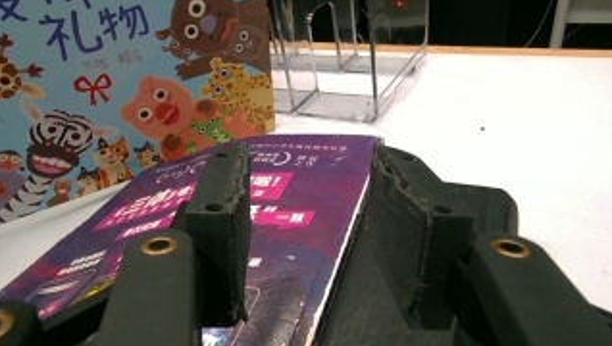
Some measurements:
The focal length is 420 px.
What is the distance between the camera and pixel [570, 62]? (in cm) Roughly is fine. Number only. 39
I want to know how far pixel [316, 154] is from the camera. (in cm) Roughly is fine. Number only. 24
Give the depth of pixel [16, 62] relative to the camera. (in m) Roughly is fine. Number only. 0.24
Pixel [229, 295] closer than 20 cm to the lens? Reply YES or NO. YES
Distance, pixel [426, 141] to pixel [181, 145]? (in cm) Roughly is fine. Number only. 19
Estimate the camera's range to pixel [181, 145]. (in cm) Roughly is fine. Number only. 32
